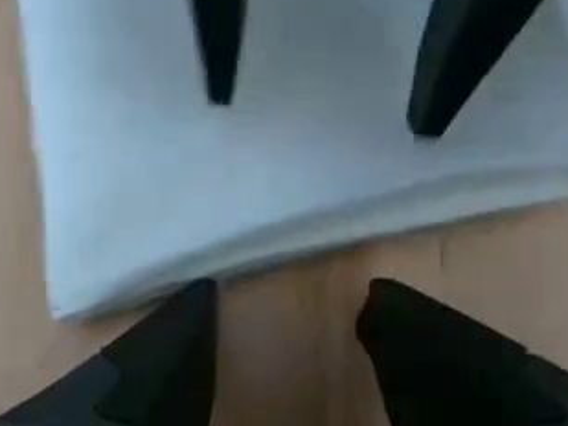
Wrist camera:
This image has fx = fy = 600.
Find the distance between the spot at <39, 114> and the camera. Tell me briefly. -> It's 11.4 centimetres away.
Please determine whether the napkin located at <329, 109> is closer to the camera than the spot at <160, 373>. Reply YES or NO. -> NO.
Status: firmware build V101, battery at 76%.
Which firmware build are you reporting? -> My firmware build is V101.
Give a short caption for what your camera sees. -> White cloth beneath dark gripper fingers
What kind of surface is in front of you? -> A light brown, wood-like surface
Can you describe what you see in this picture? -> A white, folded cloth-like item lies on a light brown, wood-like surface, with dark gripper parts reaching in from the top and bottom edges.
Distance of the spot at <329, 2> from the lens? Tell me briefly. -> It's about 12.9 centimetres away.
